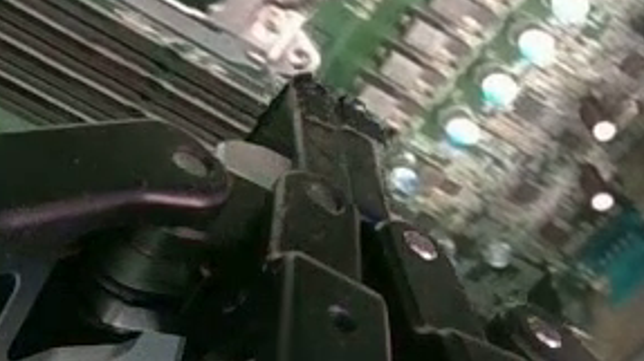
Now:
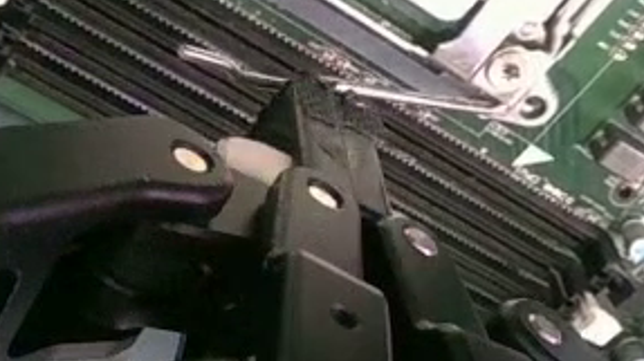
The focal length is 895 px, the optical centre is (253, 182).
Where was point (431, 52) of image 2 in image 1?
[208, 14]
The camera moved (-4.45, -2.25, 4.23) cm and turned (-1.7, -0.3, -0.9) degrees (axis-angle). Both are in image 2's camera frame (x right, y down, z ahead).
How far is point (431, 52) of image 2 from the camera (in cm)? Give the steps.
In image 1: (208, 14)
Lens distortion: small
Without the rotation = (208, 14) rotated by (1.7, 0.3, 0.9) degrees = (215, -14)
Disparity in x = 215 − 431 = -216 px
Pixels from centre = 215 − 253 = -38 px
Depth = (focal length × move right − pixels from centre × move ahead) / disparity = (895 × (-4.45) − (-38) × 4.23) / (-216) = (-3982.75 − (-160.74)) / (-216) = -3822.01 / (-216) = 17.7 cm
